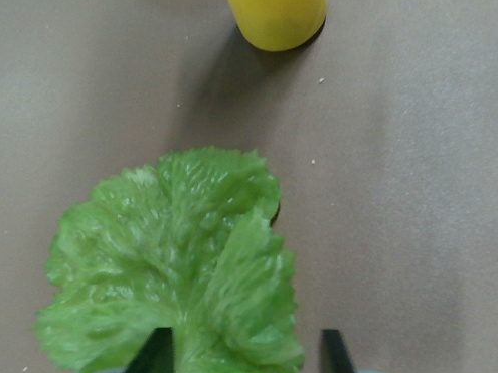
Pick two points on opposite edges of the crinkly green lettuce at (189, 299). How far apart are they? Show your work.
Real size ≈ 10.7 cm
Endpoints: (38, 315), (293, 289)
Size in the image = sqrt((293 - 38)^2 + (315 - 289)^2) = 256 px
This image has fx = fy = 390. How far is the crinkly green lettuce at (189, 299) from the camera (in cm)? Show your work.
Distance from the camera = focal length * real size / size in the image = 390 * 10.7 / 256 = 16.3 cm
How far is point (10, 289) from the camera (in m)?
0.197
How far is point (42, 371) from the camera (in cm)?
17.9
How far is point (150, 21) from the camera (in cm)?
22.9
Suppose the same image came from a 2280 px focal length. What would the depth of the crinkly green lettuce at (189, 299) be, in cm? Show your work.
Distance from the camera = focal length * real size / size in the image = 2280 * 10.7 / 256 = 95.3 cm
